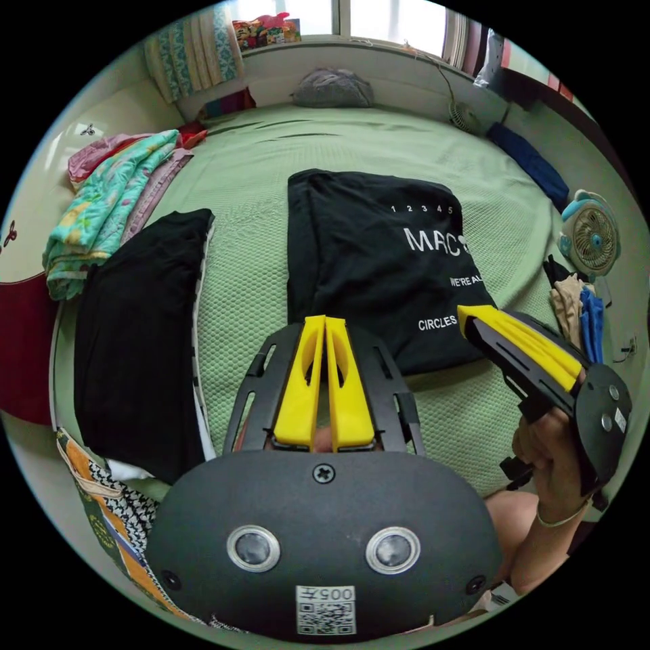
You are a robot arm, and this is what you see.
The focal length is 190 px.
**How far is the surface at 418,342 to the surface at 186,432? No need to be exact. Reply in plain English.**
About 14 inches.

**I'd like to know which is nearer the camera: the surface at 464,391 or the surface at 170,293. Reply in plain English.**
The surface at 170,293 sits closer.

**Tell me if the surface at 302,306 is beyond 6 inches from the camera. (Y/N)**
Y

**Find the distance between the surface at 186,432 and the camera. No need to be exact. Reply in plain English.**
I'd estimate 8 inches.

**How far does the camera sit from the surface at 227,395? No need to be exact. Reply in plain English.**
The surface at 227,395 sits about 9 inches away.

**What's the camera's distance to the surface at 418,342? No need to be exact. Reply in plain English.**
The depth is 10 inches.

